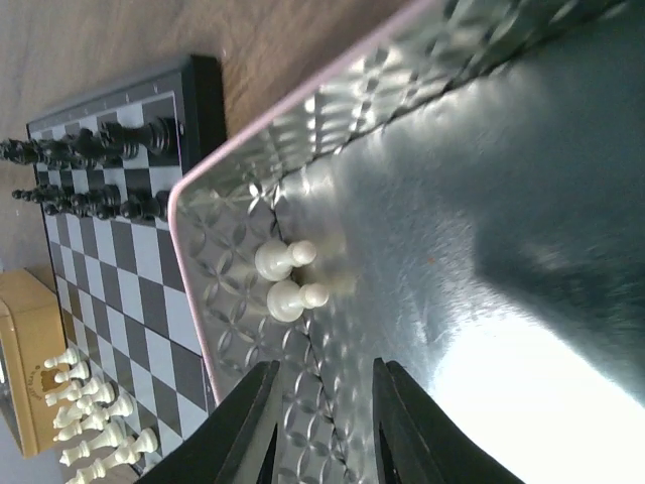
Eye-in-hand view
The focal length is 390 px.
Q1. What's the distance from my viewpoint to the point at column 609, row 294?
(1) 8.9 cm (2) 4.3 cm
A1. 1

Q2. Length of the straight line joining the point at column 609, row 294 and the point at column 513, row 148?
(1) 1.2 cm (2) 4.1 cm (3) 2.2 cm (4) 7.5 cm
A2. 2

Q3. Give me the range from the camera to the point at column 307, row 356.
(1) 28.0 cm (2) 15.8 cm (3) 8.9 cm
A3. 2

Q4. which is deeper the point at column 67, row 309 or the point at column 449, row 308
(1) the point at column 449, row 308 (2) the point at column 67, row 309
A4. 2

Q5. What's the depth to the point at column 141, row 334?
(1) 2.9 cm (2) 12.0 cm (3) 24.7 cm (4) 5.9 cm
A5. 3

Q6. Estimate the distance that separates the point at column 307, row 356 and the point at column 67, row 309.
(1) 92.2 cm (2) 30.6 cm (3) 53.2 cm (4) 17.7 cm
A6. 2

